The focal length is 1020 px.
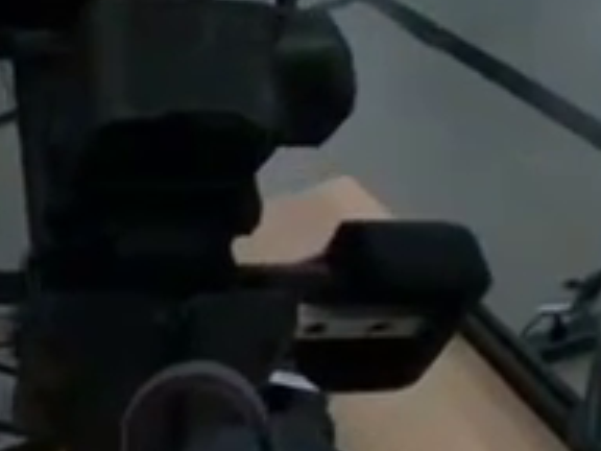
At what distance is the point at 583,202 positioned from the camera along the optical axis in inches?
81.32

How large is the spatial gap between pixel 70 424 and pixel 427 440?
16.32 inches

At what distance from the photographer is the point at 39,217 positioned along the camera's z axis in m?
0.27

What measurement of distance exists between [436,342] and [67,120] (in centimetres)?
13.0

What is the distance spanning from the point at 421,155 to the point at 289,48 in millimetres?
2056

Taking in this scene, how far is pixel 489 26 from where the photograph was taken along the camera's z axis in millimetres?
2719

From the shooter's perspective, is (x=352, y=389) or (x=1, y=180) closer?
(x=352, y=389)

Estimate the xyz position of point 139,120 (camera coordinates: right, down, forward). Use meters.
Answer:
(-0.037, -0.024, 0.229)

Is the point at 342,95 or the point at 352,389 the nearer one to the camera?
the point at 342,95

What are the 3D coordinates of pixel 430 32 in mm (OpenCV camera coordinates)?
(323, -496, 2752)

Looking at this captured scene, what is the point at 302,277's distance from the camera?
0.936 feet

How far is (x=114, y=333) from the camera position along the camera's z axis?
246mm

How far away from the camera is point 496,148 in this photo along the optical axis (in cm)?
225.4

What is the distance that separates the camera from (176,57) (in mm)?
235

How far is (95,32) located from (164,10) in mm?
17

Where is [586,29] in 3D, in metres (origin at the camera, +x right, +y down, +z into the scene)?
(0.684, -0.473, 2.642)

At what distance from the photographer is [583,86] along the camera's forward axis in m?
2.42

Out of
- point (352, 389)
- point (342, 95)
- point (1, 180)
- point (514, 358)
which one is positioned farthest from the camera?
point (1, 180)

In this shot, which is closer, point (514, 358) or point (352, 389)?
point (352, 389)

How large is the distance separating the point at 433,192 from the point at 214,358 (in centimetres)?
192.0

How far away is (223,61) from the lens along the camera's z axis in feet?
0.78

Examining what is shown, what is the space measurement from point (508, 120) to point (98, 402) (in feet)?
7.12

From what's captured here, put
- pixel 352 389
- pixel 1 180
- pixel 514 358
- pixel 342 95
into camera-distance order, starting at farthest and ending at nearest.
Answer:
pixel 1 180 → pixel 514 358 → pixel 352 389 → pixel 342 95
